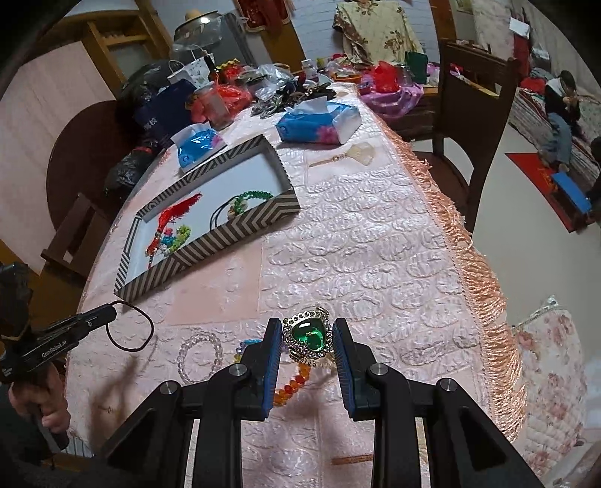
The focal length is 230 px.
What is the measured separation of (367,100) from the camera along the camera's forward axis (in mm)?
1263

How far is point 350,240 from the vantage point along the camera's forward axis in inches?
9.51

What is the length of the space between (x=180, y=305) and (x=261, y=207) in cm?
16.3

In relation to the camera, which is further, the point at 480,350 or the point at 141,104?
the point at 141,104

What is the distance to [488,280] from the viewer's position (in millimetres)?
169

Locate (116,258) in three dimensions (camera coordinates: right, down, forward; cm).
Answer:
(-44.2, -1.8, 41.9)

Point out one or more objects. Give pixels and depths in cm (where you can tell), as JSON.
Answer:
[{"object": "pendant", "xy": [307, 336], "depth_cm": 12.3}, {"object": "hair tie", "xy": [129, 326]}]

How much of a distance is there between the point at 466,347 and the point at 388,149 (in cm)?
29.6

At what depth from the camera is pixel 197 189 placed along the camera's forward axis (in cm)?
42.3

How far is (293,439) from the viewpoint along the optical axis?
5.99 inches

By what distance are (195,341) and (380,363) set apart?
0.723ft

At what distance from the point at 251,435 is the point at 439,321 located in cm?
19.2

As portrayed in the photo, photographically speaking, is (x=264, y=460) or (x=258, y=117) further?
(x=258, y=117)

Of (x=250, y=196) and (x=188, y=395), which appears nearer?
(x=188, y=395)

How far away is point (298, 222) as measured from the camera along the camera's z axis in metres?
0.281

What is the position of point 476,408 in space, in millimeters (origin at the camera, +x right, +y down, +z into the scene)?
(58, 48, 50)

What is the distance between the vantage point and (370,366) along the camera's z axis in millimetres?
78

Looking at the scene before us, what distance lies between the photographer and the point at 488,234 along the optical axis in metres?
0.895
